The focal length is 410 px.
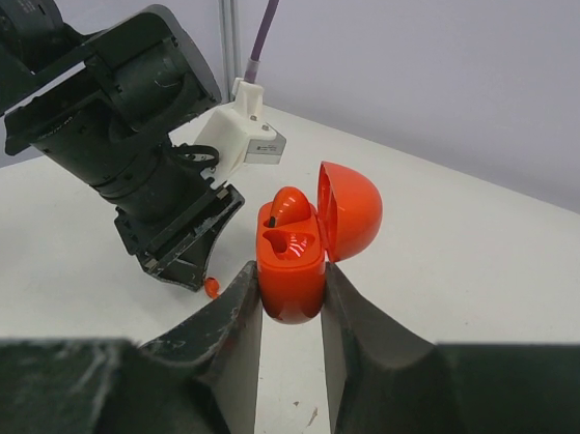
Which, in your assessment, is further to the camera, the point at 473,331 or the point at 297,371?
the point at 473,331

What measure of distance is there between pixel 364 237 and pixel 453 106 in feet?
1.926

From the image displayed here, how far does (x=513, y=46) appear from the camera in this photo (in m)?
0.535

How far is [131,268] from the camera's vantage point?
0.432 metres

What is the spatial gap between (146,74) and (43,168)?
0.483 m

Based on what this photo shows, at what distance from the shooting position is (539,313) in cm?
38.5

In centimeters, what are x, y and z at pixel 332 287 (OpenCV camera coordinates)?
(1.2, 2.0, 11.6)

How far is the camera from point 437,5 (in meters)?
0.582

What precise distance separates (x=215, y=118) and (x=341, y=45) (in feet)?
1.562

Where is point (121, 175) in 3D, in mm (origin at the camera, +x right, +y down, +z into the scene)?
(-115, -28, 277)

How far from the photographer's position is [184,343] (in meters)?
0.076

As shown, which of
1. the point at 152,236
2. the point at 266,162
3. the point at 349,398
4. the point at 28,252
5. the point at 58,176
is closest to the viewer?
the point at 349,398

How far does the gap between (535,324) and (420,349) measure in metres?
0.375

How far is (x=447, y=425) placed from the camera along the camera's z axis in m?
0.038

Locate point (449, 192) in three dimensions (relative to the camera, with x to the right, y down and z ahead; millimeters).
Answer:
(232, -36, 581)

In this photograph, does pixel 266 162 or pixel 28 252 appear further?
pixel 28 252

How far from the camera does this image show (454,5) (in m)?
0.566

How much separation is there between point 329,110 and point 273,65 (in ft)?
0.550

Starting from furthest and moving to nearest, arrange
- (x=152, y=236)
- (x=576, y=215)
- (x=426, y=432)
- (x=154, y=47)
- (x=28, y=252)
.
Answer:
(x=576, y=215), (x=28, y=252), (x=152, y=236), (x=154, y=47), (x=426, y=432)

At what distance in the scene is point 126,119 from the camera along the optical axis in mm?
252

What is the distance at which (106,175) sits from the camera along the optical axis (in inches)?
10.72

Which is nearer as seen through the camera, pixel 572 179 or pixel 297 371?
pixel 297 371

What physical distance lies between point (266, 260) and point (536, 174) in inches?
23.37
